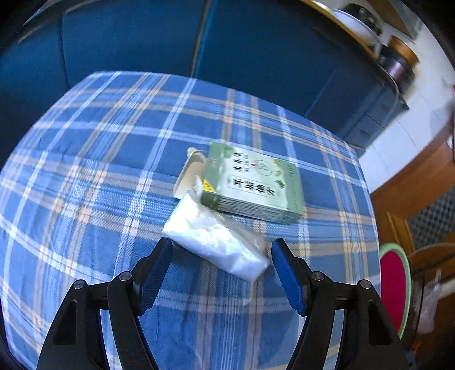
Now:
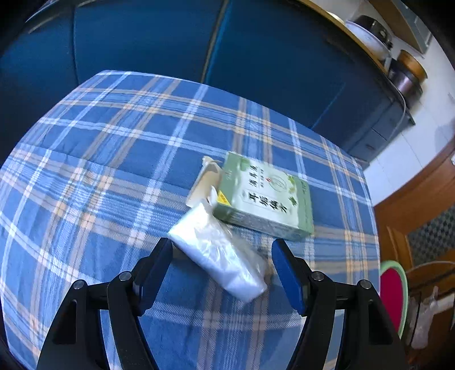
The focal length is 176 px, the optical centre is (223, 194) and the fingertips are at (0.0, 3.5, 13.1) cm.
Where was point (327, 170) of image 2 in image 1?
[319, 154]
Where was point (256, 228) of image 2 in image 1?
[246, 214]
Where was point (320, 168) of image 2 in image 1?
[311, 152]
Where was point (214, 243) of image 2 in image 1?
[209, 230]
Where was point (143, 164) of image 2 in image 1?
[135, 156]
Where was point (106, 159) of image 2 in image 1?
[100, 155]
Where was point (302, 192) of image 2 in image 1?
[289, 175]
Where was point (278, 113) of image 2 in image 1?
[266, 102]
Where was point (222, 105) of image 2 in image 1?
[210, 97]
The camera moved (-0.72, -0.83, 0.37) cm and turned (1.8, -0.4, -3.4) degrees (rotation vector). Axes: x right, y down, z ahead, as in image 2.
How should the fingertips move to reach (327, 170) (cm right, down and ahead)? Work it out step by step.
In image 1: (319, 154)
Lens distortion: too large to triangulate
Estimated depth ≈ 22.0 cm
Right of the camera ≈ 14.9 cm
Down from the camera ≈ -3.4 cm
From the fingertips = (right, down, depth) - fingertips = (14.9, -3.4, 22.0) - (0.0, 3.5, 13.1) = (14.9, -6.9, 8.9) cm
Between the fingers? no
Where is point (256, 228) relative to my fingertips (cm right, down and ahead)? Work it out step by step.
In image 1: (246, 214)
Lens distortion: too large to triangulate
Estimated depth ≈ 13.8 cm
Right of the camera = (x - centre x) * depth / focal length = (256 - 223) * 13.8 / 176 = 2.6 cm
Down from the camera = (y - centre y) * depth / focal length = (228 - 194) * 13.8 / 176 = 2.7 cm
From the fingertips = (right, down, depth) - fingertips = (2.6, 2.7, 13.8) - (0.0, 3.5, 13.1) = (2.6, -0.8, 0.7) cm
Between the fingers? maybe
